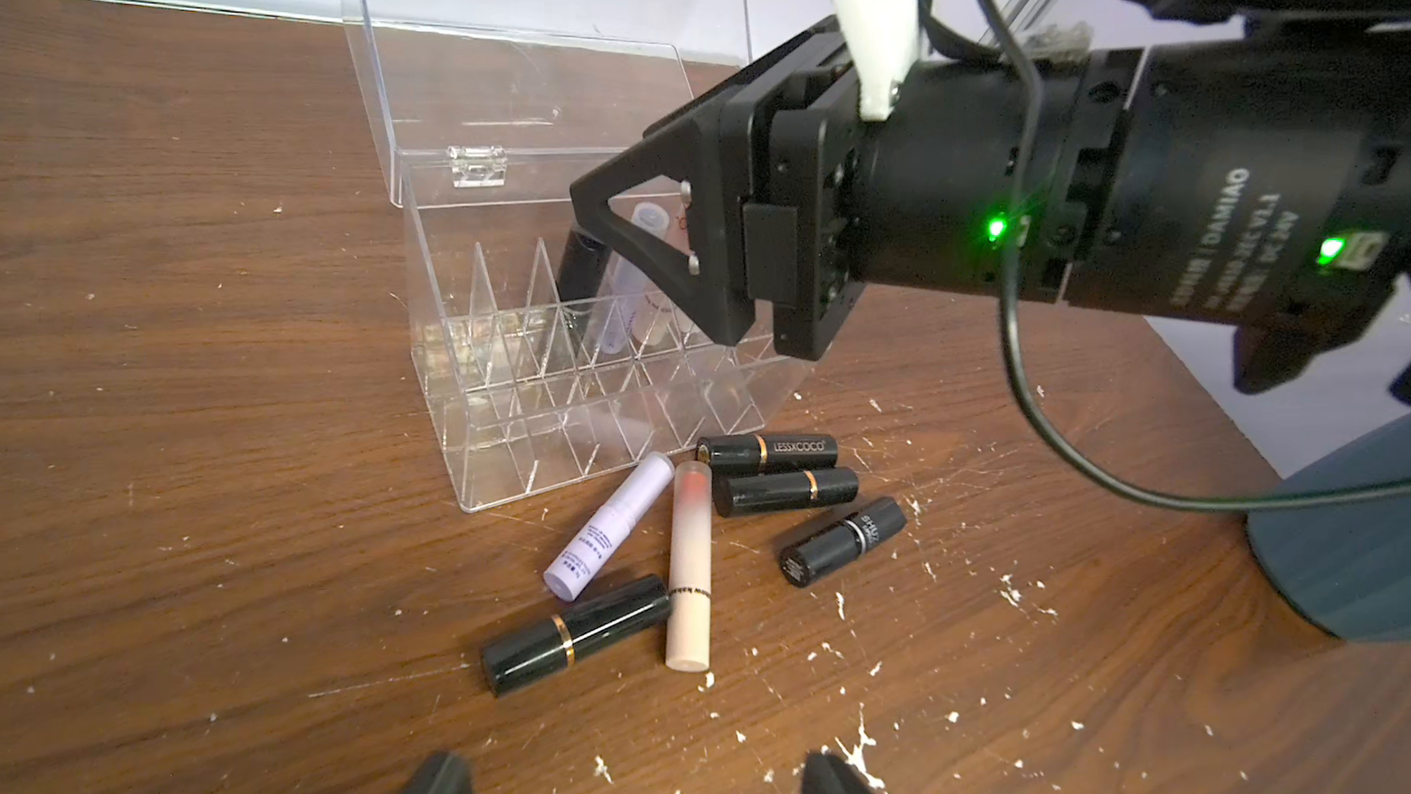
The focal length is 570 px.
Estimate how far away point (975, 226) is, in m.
0.141
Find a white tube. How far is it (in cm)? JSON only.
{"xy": [574, 569], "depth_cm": 24.1}
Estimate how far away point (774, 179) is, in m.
0.143
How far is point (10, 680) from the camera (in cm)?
18.5
